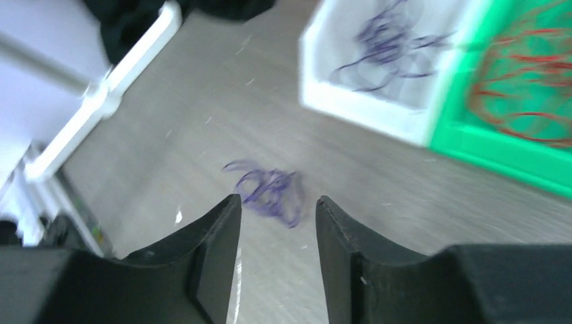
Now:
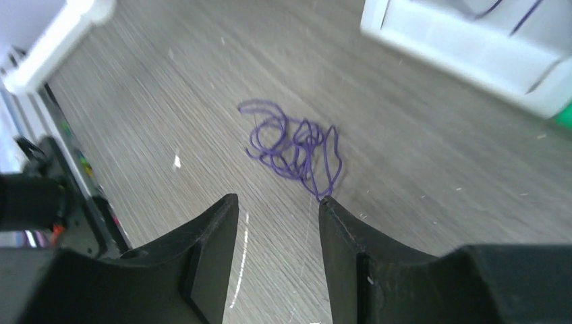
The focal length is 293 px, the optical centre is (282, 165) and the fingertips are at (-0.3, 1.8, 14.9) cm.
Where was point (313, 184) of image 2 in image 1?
[286, 217]
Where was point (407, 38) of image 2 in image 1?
[333, 108]
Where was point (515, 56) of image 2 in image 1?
[393, 112]
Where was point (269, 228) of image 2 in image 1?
[256, 258]
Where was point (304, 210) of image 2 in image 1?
[282, 240]
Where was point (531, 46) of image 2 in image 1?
[400, 106]
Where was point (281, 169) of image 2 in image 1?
[261, 209]
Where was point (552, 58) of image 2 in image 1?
[413, 111]
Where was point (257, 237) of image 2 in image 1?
[248, 267]
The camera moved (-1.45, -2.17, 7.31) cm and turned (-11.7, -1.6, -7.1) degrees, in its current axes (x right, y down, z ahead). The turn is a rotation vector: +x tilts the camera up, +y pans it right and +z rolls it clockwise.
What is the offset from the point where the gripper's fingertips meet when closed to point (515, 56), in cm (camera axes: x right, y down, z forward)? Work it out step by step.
In image 1: (393, 112)
Lens distortion: small
Without the rotation = (393, 112) rotated by (11.7, 1.6, 7.1) degrees = (419, 62)
Disparity in x = 419 - 515 = -96 px
Pixels from centre = 419 - 282 = 137 px
Depth = (focal length * move right - pixels from centre * move ahead) / disparity = (293 * (-1.45) - 137 * 7.31) / (-96) = (-424.85 - 1001.47) / (-96) = -1426.32 / (-96) = 14.9 cm
Right of the camera: about 12.0 cm
Down from the camera: about -5.6 cm
Offset = (right, down, depth) - fingertips = (12.0, -5.6, 14.9) - (-0.3, 1.8, 14.9) = (12.3, -7.4, 0.0) cm
If I closed now, would that point be between the fingertips? no
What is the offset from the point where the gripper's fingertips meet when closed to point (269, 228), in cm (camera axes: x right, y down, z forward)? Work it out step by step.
In image 1: (256, 258)
Lens distortion: small
Without the rotation = (256, 258) rotated by (11.7, 1.6, 7.1) degrees = (258, 192)
Disparity in y = 192 - 228 = -36 px
Pixels from centre = 192 - 165 = 27 px
Depth = (focal length * move down - pixels from centre * move ahead) / disparity = (293 * (-2.17) - 27 * 7.31) / (-36) = (-635.81 - 197.37) / (-36) = -833.18 / (-36) = 23.1 cm
Right of the camera = (x - centre x) * depth / focal length = (269 - 282) * 23.1 / 293 = -1.0 cm
Down from the camera = (y - centre y) * depth / focal length = (228 - 165) * 23.1 / 293 = 5.0 cm
Offset = (right, down, depth) - fingertips = (-1.0, 5.0, 23.1) - (-0.3, 1.8, 14.9) = (-0.7, 3.2, 8.2) cm
If I closed now, would that point be between the fingertips? no
